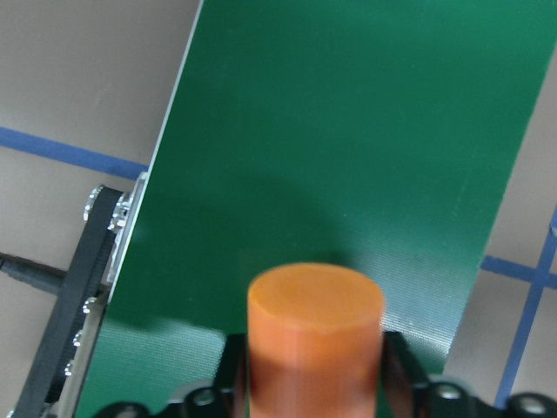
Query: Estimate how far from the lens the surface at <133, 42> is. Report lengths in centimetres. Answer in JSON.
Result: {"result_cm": 22.4}
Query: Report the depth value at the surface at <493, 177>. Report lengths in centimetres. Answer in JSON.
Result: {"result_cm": 17.4}
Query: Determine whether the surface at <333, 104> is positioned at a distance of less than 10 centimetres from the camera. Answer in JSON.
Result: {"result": false}
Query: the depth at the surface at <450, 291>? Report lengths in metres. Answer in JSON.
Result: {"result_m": 0.177}
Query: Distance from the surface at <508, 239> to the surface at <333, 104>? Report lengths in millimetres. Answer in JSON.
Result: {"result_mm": 171}
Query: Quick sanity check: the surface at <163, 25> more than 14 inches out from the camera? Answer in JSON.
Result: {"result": false}
